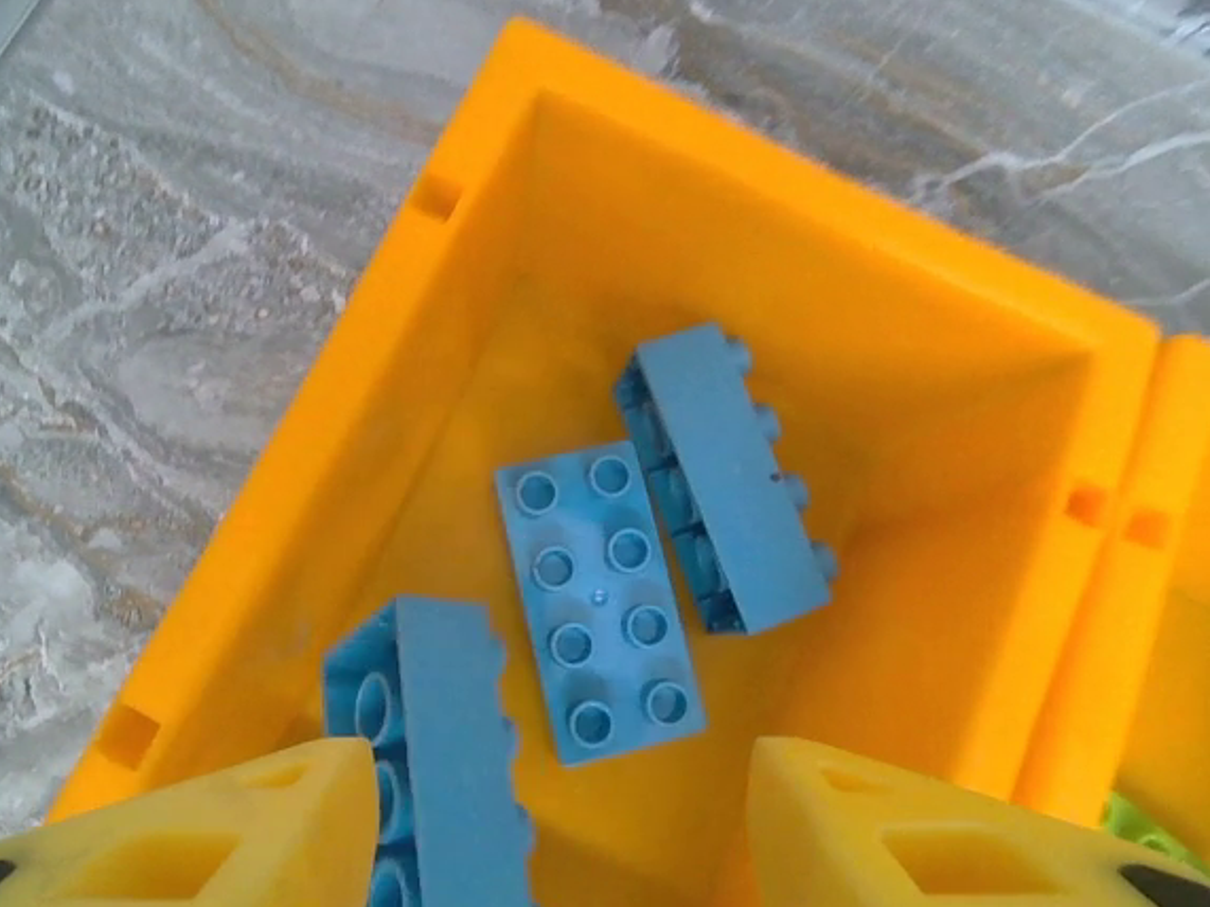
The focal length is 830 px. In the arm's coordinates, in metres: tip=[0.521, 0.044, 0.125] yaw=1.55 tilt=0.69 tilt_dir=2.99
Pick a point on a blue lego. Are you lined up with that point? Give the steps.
Blue lego: pixel (446, 789)
Going straight down, the gripper lands at: (516, 727)
Offset right in the picture ~ -0.013 m
Offset up in the picture ~ -0.003 m
Picture right, in the arm's axes = (cos(yaw), sin(yaw)) = (cos(1.55), sin(1.55)) = (0.021, 1.000)
Picture up, in the arm's axes = (-sin(yaw), cos(yaw)) = (-1.000, 0.021)
Move = offset right * picture right + offset up * picture up = -0.013 * (0.021, 1.000) + (-0.003) * (-1.000, 0.021) = (0.003, -0.013) m
New position = tip + move = (0.521, 0.044) + (0.003, -0.013) = (0.524, 0.031) m
Length of the move = sqrt(0.003**2 + (-0.013)**2) = 0.013 m
Lined up (within 0.02 m)? 0.013 < 0.02, so yes
